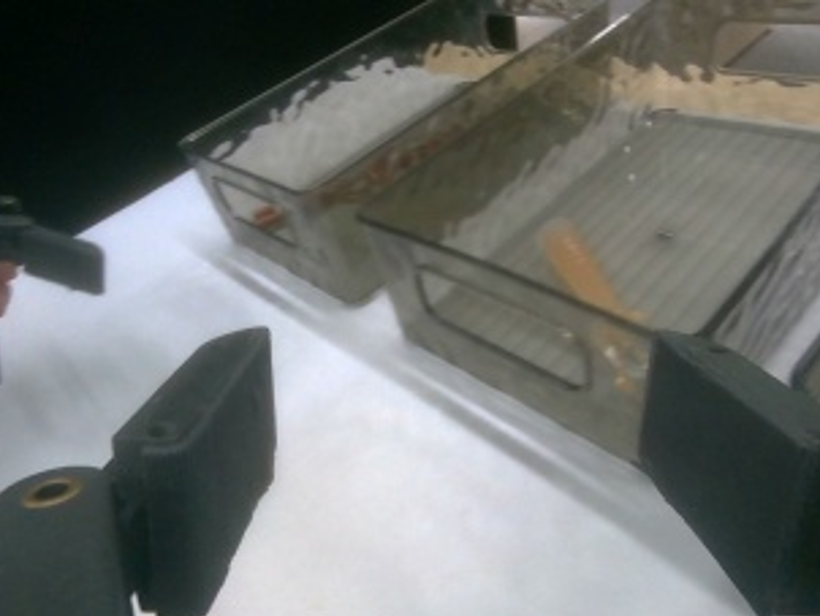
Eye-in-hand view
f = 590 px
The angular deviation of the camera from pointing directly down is 50°.
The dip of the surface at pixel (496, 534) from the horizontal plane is 0°.
